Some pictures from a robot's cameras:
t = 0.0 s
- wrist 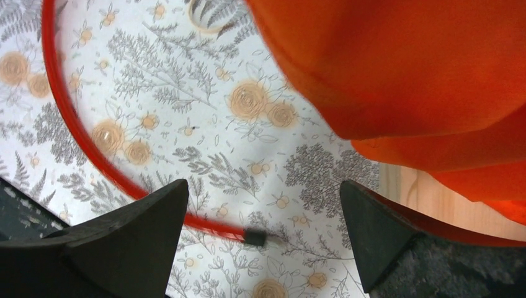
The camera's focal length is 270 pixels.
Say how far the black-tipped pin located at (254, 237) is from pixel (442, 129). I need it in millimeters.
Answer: Roughly 245 millimetres in a straight line.
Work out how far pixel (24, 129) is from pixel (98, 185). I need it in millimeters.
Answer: Looks like 114 millimetres.
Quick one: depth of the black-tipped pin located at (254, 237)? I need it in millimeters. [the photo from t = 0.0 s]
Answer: Estimated at 299 millimetres.
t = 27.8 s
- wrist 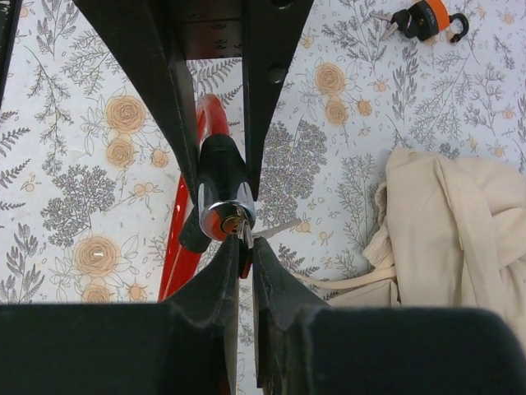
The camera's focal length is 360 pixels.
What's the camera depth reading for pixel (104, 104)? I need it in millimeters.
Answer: 356 millimetres from the camera.
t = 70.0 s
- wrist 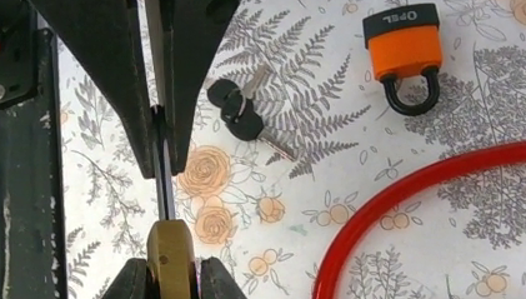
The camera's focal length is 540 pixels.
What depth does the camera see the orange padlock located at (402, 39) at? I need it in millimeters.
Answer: Looks like 370 millimetres.
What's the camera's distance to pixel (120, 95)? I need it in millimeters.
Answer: Its depth is about 139 millimetres.
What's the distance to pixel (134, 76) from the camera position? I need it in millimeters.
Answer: I'd say 134 millimetres.
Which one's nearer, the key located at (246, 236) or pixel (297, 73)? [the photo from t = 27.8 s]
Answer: It's the key located at (246, 236).
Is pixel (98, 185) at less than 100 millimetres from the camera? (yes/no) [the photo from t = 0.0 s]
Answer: no
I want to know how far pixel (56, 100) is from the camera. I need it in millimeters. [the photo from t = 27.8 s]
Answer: Estimated at 343 millimetres.
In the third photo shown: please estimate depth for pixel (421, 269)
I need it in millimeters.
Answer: Approximately 328 millimetres.
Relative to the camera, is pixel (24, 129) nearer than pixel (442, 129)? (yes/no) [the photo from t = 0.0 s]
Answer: no
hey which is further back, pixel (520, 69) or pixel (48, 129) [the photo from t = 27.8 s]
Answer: pixel (520, 69)
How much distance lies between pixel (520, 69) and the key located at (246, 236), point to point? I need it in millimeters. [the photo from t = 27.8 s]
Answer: It's about 558 millimetres.
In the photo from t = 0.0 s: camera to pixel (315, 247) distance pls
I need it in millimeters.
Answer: Estimated at 296 millimetres.
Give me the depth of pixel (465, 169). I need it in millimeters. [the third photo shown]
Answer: Roughly 339 millimetres.
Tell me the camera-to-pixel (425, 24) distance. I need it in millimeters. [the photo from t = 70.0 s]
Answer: Approximately 371 millimetres.
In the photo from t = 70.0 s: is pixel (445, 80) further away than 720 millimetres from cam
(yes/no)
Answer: no
